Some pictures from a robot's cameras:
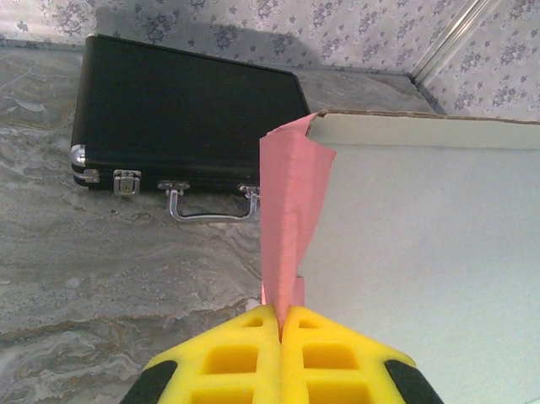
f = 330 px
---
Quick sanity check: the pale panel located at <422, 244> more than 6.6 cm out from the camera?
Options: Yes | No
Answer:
Yes
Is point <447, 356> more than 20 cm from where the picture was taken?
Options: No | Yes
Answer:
No
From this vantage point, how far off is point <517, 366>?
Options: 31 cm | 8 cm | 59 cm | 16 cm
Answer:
16 cm
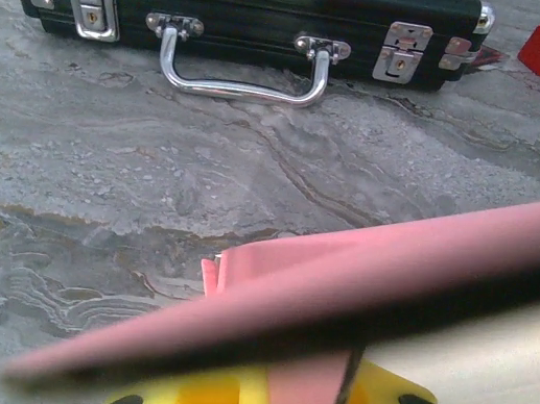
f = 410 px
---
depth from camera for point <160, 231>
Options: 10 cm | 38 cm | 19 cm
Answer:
19 cm
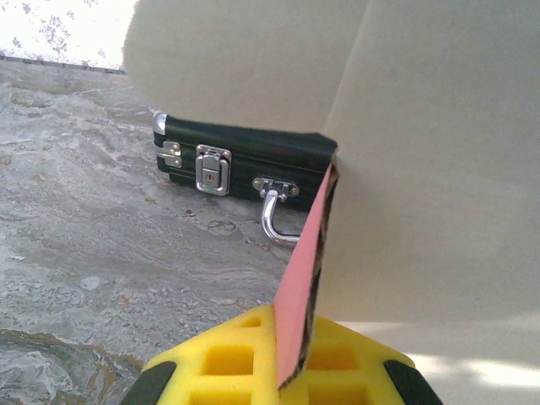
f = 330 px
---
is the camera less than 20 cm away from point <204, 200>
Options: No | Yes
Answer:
No
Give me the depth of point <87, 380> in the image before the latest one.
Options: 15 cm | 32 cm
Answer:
15 cm
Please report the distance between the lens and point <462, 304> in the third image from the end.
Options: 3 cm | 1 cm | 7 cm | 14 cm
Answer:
14 cm
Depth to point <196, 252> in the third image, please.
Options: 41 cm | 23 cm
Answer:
23 cm
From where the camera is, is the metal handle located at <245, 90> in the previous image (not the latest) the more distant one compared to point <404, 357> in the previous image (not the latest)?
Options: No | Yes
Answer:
Yes
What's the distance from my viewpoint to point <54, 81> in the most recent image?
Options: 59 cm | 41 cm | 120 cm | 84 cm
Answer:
41 cm
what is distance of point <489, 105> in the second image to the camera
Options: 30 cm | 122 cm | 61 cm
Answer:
30 cm
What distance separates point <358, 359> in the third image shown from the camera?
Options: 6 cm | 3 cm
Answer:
6 cm
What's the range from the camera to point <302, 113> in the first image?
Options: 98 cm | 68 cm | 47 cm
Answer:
47 cm
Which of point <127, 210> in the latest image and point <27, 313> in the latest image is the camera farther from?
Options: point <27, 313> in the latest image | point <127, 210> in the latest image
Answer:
point <127, 210> in the latest image
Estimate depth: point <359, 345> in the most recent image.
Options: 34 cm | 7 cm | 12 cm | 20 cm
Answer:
7 cm
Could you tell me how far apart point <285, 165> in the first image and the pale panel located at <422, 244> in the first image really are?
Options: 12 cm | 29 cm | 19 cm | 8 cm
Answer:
8 cm
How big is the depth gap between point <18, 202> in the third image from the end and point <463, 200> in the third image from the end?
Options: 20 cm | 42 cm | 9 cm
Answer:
20 cm
